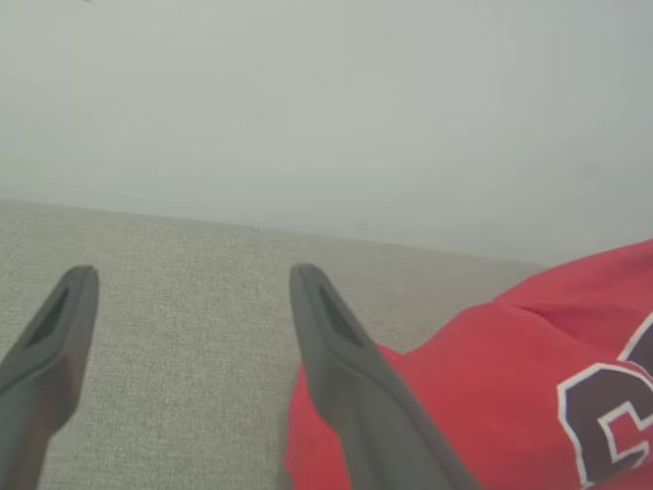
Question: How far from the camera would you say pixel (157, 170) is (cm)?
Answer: It's about 56.2cm away.

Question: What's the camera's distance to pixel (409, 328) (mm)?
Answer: I'd say 358mm.

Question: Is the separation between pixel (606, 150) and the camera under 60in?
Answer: yes

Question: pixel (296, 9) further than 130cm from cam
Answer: no

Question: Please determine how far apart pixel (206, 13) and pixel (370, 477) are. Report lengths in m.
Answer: approx 0.524m

